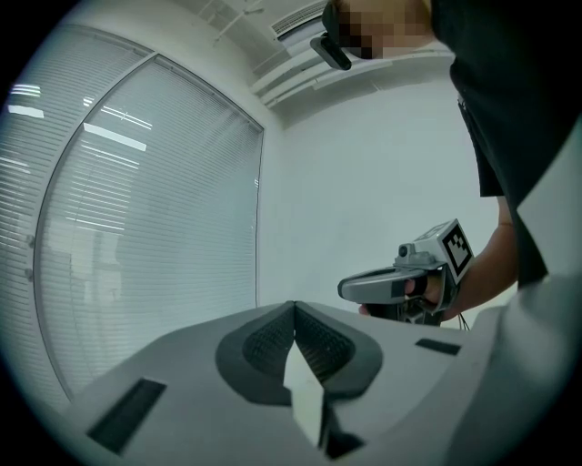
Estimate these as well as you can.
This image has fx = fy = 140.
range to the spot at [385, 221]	63.4 cm
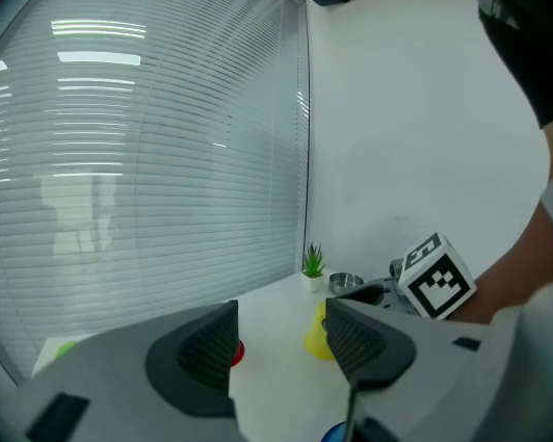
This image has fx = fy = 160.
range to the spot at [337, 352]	7.2 cm
